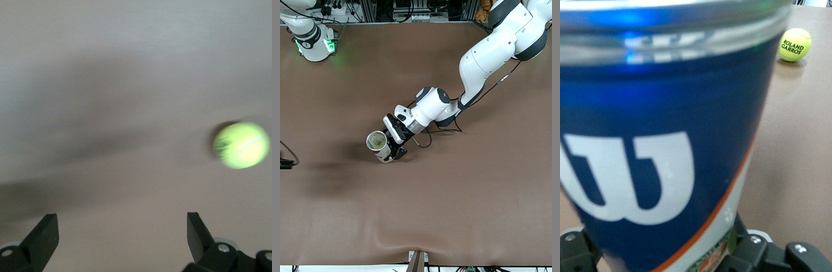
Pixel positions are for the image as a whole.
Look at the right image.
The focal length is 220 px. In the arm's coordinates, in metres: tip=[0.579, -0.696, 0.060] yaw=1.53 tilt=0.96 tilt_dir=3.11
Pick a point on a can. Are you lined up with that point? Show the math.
Can: at (642, 170)
Going straight down, the gripper lands at: (669, 221)
Offset right in the picture: about -0.002 m
Offset up in the picture: about -0.029 m (measured parallel to the ground, though from here the point appears above the landing spot)
Picture right, in the arm's axes = (cos(yaw), sin(yaw)) = (cos(1.53), sin(1.53)) = (0.041, 0.999)
Picture up, in the arm's axes = (-sin(yaw), cos(yaw)) = (-0.999, 0.041)
Move = offset right * picture right + offset up * picture up = -0.002 * (0.041, 0.999) + (-0.029) * (-0.999, 0.041) = (0.029, -0.003) m
New position = tip + move = (0.579, -0.696) + (0.029, -0.003) = (0.608, -0.699) m
Distance to move = sqrt(0.029^2 + (-0.003)^2) = 0.029 m
Lined up (within 0.02 m)? 0.029 >= 0.02, so no
